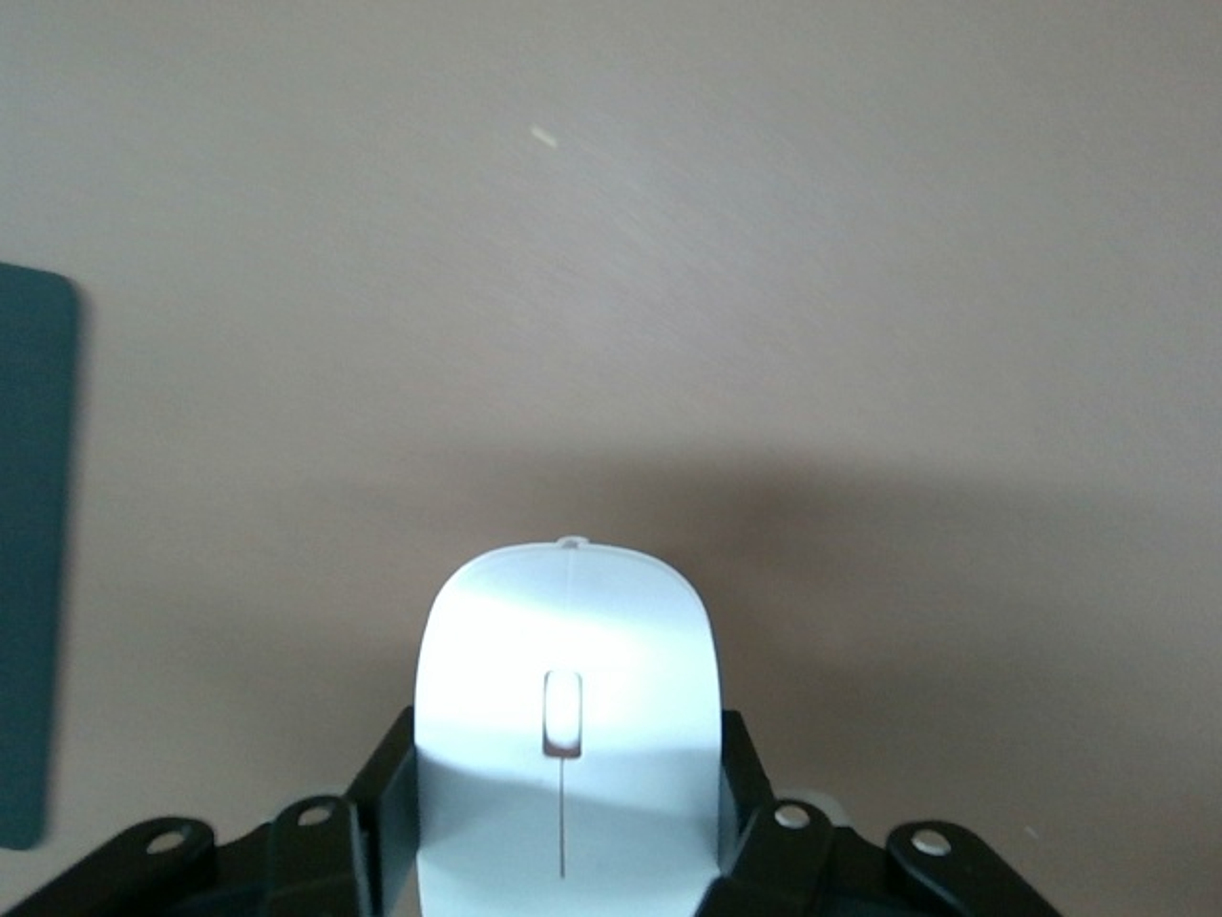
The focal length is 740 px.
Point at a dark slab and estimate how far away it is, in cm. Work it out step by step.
Pixel: (35, 554)
Edges: (42, 272), (42, 841)
Size in pixels = 841 - 272 = 569 px
Real size ≈ 20.5 cm
Distance = focal length × real size / size in pixels = 740 × 20.5 / 569 = 26.7 cm
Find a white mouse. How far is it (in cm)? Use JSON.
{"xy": [568, 726], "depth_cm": 13.5}
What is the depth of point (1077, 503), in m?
0.212
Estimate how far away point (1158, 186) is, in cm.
19.8
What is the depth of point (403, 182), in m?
0.222
